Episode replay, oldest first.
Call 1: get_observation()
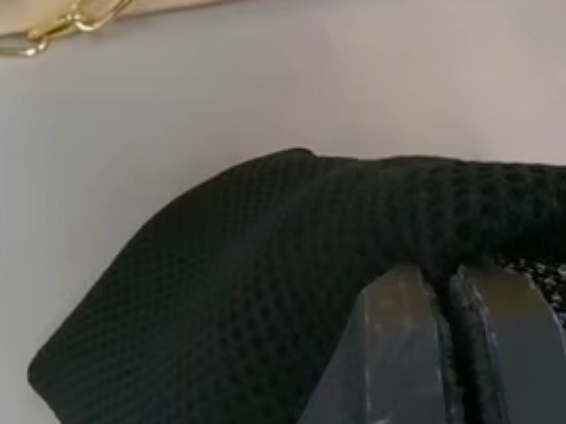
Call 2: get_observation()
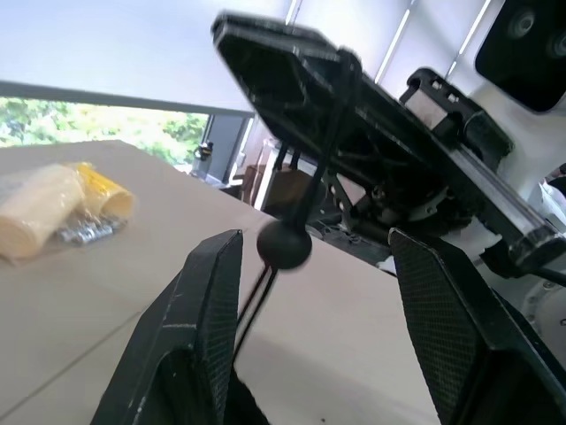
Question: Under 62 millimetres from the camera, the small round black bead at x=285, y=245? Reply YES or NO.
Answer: NO

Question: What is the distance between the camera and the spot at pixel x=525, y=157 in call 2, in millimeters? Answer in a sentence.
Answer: The range from the camera to the spot at pixel x=525, y=157 in call 2 is 121 millimetres.

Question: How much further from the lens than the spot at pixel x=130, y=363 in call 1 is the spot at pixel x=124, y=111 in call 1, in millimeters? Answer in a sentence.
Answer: Taking the spot at pixel x=130, y=363 in call 1 as the reference, the spot at pixel x=124, y=111 in call 1 is farther away by 78 millimetres.

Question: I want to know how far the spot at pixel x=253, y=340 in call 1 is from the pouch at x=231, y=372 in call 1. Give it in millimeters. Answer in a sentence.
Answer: Measured point to point, the spot at pixel x=253, y=340 in call 1 and the pouch at x=231, y=372 in call 1 are 6 millimetres apart.

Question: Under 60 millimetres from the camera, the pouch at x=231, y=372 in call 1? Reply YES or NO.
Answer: NO

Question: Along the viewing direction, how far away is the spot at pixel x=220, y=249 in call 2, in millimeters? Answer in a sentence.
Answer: The distance between the lens and the spot at pixel x=220, y=249 in call 2 is 83 millimetres.

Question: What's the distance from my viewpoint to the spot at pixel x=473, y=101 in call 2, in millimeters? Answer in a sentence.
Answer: From where the picture was taken, the spot at pixel x=473, y=101 in call 2 is about 96 millimetres away.

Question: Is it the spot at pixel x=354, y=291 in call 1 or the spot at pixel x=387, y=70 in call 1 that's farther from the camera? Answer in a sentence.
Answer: Measured from the camera, the farther of the spot at pixel x=354, y=291 in call 1 and the spot at pixel x=387, y=70 in call 1 is the spot at pixel x=387, y=70 in call 1.

